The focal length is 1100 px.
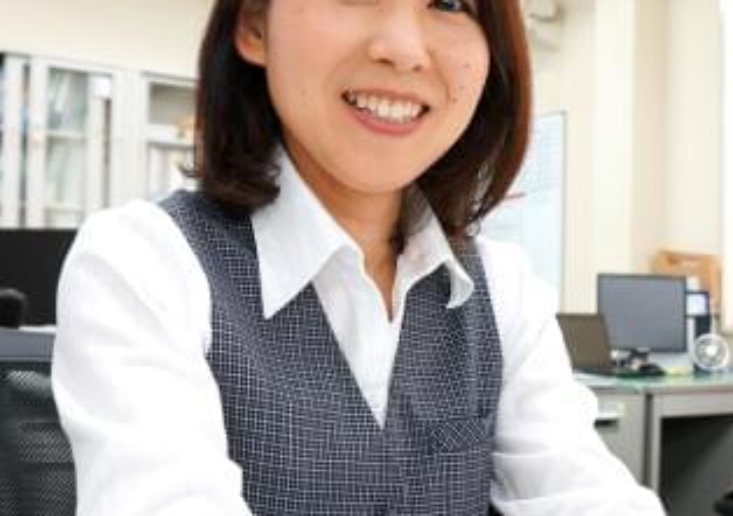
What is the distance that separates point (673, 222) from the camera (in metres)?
5.33

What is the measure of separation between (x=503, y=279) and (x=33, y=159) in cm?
511

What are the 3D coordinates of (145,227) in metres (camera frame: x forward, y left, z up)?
(0.88, 0.17, 0.02)

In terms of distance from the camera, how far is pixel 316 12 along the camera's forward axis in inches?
35.7

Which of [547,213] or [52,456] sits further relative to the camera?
[547,213]

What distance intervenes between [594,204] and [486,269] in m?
4.60

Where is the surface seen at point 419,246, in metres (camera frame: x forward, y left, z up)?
(1.02, -0.05, 0.01)

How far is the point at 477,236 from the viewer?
44.1 inches

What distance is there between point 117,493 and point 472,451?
0.36 metres

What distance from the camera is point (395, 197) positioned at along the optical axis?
3.44 feet

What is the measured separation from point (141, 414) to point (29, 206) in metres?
5.38

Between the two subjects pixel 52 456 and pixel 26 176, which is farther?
pixel 26 176

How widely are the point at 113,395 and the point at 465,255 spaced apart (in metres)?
0.43

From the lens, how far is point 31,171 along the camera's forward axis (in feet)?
19.1

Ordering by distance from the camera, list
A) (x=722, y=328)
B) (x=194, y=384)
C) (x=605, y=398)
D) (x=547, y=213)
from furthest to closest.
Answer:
(x=547, y=213) → (x=722, y=328) → (x=605, y=398) → (x=194, y=384)

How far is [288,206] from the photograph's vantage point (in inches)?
37.1

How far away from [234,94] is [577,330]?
3.11 meters

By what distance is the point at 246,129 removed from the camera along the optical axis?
1028 mm

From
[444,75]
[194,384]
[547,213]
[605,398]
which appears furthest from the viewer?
[547,213]

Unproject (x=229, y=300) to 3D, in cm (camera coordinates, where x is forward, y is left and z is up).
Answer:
(87, 10, -3)

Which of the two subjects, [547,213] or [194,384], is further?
[547,213]

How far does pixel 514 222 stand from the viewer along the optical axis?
245 inches

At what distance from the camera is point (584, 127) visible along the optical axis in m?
5.84
